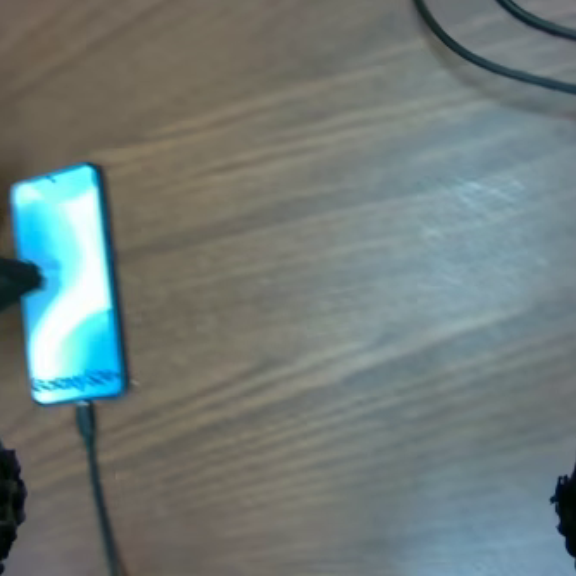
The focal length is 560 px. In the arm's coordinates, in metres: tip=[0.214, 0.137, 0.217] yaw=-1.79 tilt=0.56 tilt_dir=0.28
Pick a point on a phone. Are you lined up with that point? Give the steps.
Phone: pixel (59, 199)
Where the gripper would land: (421, 349)
Error right in the picture: about -0.246 m
Error up in the picture: about 0.096 m
Picture right, in the arm's axes = (cos(yaw), sin(yaw)) = (cos(-1.79), sin(-1.79)) = (-0.217, -0.976)
Picture up, in the arm's axes = (-sin(yaw), cos(yaw)) = (0.976, -0.217)
Move = error right * picture right + error up * picture up = -0.246 * (-0.217, -0.976) + 0.096 * (0.976, -0.217) = (0.147, 0.219) m
New position = tip + move = (0.214, 0.137) + (0.147, 0.219) = (0.361, 0.356) m
Distance to move = sqrt(0.147^2 + 0.219^2) = 0.264 m
Lined up (within 0.02 m)? 0.264 >= 0.02, so no
